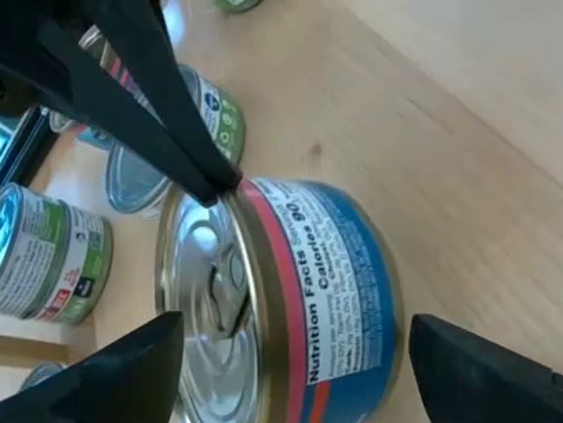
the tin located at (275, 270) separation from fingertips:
24 millimeters
